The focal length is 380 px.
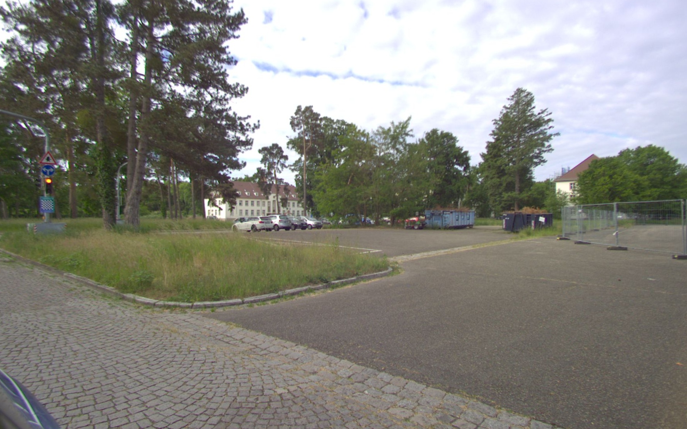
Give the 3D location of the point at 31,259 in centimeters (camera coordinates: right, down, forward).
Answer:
(-1092, 153, 1305)

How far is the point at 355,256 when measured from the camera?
34.9 feet

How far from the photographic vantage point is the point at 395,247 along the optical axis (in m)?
18.0

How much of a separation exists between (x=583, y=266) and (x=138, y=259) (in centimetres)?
1229

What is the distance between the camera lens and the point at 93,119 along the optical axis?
1844 centimetres

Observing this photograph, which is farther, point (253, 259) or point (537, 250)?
point (537, 250)

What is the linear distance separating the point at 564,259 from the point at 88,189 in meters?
44.4

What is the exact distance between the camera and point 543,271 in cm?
1036

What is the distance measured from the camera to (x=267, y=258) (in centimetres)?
944

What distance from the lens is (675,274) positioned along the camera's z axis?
1000 centimetres

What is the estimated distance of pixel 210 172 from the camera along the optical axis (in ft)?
94.0

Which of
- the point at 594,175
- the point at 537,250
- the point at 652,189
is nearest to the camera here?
the point at 537,250

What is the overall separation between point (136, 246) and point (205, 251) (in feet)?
5.57

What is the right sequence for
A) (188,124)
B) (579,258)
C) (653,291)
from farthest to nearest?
(188,124), (579,258), (653,291)

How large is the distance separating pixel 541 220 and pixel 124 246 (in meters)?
28.8

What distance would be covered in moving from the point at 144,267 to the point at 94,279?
1.44 m

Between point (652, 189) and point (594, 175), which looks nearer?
point (594, 175)

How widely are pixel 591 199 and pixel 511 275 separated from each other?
2703 inches

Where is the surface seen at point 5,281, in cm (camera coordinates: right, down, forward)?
(-789, 152, 870)

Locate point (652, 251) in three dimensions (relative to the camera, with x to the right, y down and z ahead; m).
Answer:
(12.29, 1.43, 15.86)

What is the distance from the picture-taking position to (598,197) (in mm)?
65944

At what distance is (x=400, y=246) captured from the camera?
18.3 meters

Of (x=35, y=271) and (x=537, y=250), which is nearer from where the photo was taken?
(x=35, y=271)
